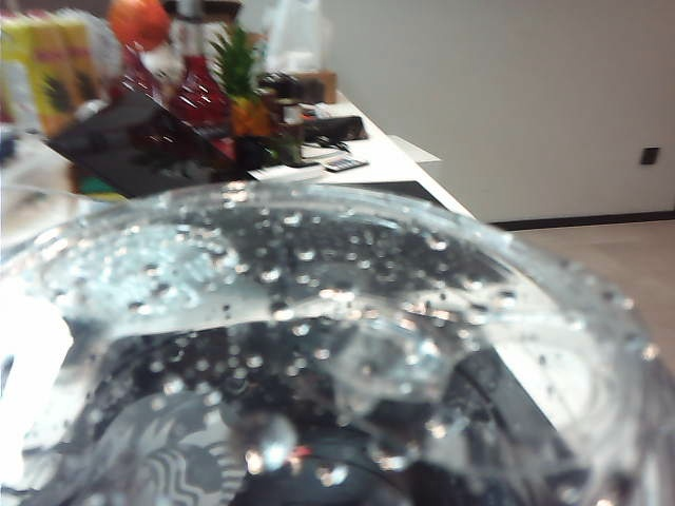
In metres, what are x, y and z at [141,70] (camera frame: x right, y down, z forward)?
(-0.293, -0.264, 0.690)

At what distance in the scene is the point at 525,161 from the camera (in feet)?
7.847

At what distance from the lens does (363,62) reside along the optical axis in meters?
1.987

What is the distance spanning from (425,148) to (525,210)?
0.704 metres

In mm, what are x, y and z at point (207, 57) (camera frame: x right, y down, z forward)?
(-184, -260, 634)

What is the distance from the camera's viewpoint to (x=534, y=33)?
6.845 feet

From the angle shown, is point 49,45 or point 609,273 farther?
point 609,273

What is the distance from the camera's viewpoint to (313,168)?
749 mm

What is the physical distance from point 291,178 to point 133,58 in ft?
0.916

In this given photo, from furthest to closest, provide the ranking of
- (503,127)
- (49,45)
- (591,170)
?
(591,170) → (503,127) → (49,45)

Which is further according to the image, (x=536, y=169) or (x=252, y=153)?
(x=536, y=169)

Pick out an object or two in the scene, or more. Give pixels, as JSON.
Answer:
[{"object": "wet cup", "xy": [316, 316]}]

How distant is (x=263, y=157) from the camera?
726mm

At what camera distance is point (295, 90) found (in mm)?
1062

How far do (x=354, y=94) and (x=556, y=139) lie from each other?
3.462 feet

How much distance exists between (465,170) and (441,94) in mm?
400

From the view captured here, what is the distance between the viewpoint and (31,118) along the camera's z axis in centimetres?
61.3

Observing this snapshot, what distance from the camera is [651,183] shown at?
263.9 cm
